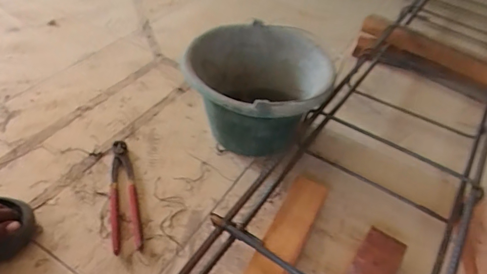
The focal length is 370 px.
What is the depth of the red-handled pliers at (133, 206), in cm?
62.3
